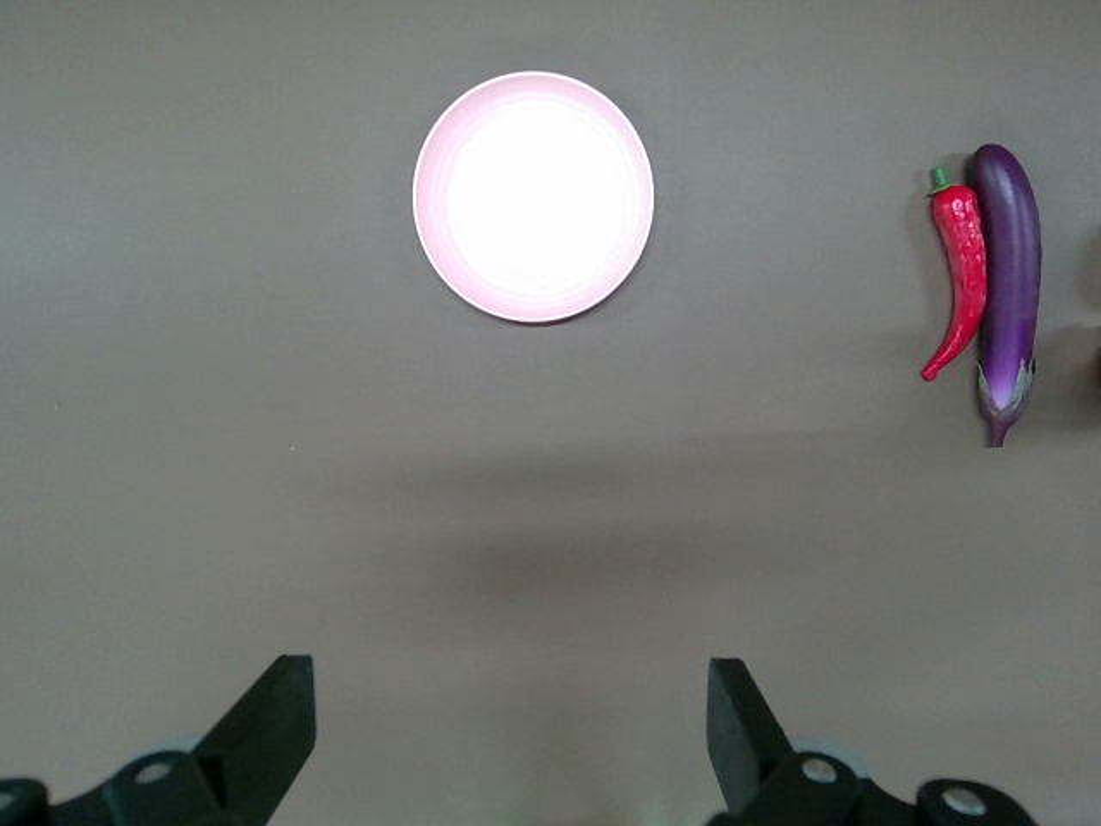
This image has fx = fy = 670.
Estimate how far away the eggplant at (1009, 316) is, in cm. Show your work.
Actual size ≈ 21.9 cm
Opposite edges: (1001, 147), (1015, 421)
Size in pixels = √((1015 − 1001)² + (421 − 147)²) = 274 px
Depth = focal length × actual size ÷ size in pixels = 670 × 21.9 ÷ 274 = 53.6 cm
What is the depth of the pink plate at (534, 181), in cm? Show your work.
Actual size ≈ 19.6 cm
Opposite edges: (447, 110), (620, 282)
Size in pixels = √((620 − 447)² + (282 − 110)²) = 244 px
Depth = focal length × actual size ÷ size in pixels = 670 × 19.6 ÷ 244 = 53.8 cm
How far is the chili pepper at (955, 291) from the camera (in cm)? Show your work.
Actual size ≈ 14.0 cm
Opposite edges: (953, 357), (960, 184)
Size in pixels = √((960 − 953)² + (357 − 184)²) = 173 px
Depth = focal length × actual size ÷ size in pixels = 670 × 14.0 ÷ 173 = 54.2 cm
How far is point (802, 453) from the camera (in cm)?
58.8
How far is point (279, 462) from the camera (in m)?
0.602
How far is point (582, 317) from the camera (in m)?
0.575
